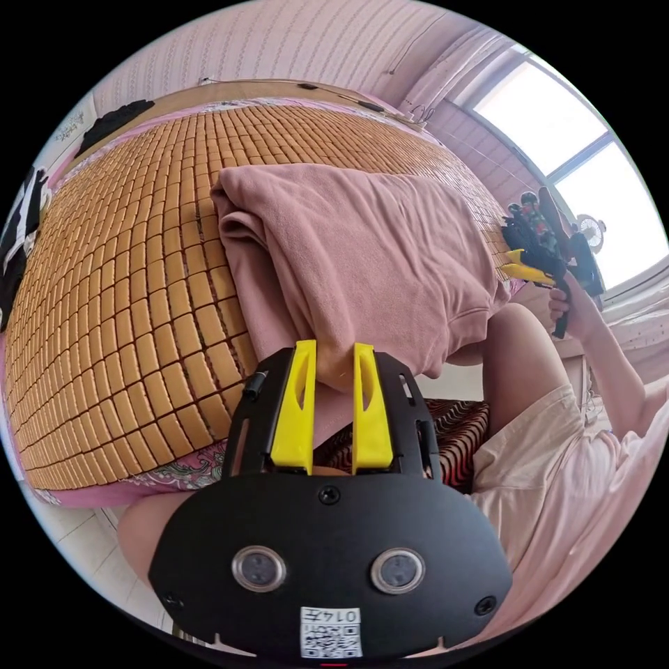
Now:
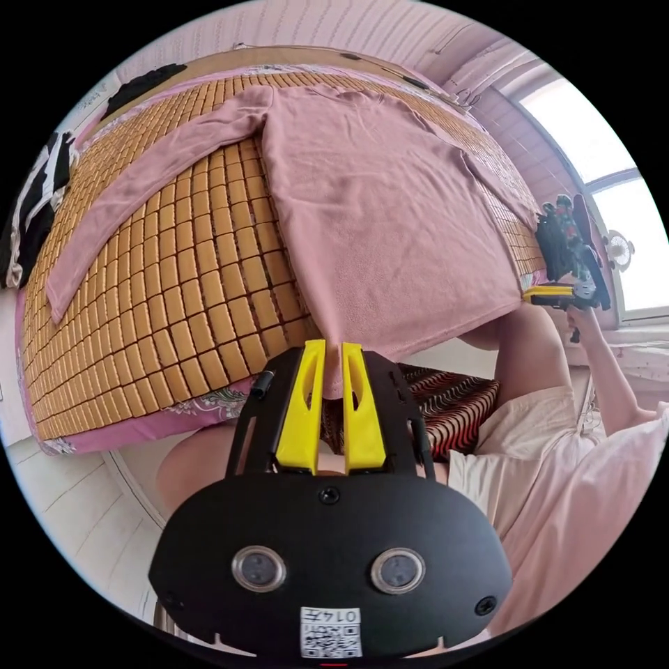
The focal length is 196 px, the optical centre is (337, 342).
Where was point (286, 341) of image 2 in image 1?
hidden
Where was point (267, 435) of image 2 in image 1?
on the gripper
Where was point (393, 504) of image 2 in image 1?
on the gripper
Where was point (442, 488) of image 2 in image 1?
on the gripper
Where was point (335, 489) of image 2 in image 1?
on the gripper
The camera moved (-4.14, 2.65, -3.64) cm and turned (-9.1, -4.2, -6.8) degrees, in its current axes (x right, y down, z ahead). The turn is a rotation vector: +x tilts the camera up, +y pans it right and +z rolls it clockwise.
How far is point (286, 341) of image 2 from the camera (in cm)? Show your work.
Same point in image 1: hidden, so can't triangulate
Depth by eye: about 21.4 cm
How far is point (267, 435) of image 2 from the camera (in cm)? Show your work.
Same point in image 1: it moves with the camera, so can't triangulate
Depth by eye: about 6.7 cm
